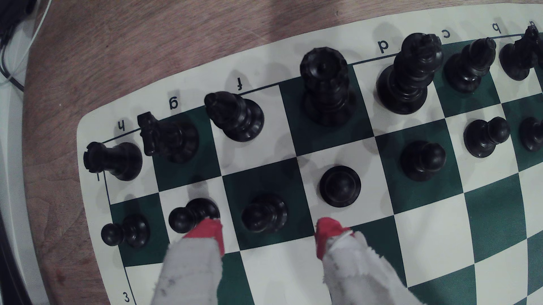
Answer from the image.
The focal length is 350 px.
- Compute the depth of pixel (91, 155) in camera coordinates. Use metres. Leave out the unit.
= 0.145
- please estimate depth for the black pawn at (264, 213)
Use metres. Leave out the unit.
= 0.137
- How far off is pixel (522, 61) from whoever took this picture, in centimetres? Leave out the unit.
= 13.1
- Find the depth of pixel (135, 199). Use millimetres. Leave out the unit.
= 177
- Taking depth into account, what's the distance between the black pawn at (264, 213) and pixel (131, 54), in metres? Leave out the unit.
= 0.131
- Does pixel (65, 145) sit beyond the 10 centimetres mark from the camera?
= Yes.
